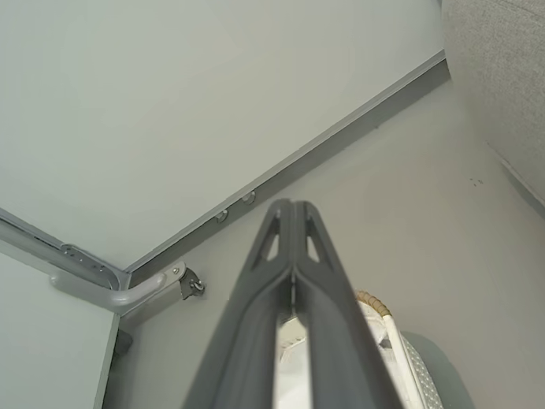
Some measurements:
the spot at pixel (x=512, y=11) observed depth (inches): 12.0
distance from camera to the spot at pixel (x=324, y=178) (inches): 35.2
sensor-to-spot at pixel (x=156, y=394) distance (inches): 33.4
